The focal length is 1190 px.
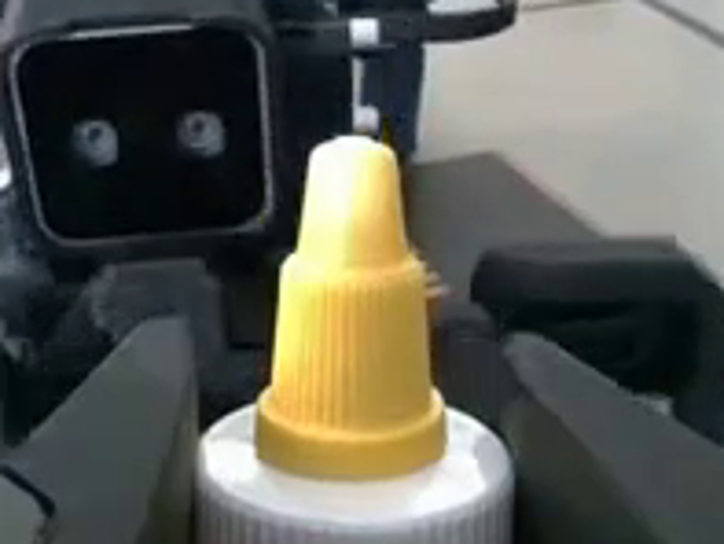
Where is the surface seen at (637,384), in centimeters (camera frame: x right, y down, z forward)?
(4.8, 1.9, 21.4)

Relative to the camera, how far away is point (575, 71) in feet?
12.51

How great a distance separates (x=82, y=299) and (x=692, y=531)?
5.80 inches

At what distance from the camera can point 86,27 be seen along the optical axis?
0.18 meters

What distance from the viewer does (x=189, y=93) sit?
193 millimetres

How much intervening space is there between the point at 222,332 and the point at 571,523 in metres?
0.13

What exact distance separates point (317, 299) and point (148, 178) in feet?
0.37

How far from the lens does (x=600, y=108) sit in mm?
3526

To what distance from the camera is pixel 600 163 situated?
3.17m

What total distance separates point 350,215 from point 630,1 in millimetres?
4615

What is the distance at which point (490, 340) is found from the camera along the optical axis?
195mm

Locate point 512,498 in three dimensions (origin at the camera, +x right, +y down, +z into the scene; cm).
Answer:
(1.2, 1.8, 9.8)

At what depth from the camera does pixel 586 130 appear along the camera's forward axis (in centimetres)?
338.7

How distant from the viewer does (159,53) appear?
0.19 metres

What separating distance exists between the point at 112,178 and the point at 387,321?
0.377 feet

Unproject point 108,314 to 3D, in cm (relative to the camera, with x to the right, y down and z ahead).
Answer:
(-4.4, 0.7, 20.4)

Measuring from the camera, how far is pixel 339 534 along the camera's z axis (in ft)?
0.29

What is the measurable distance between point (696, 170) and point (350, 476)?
3.11 m
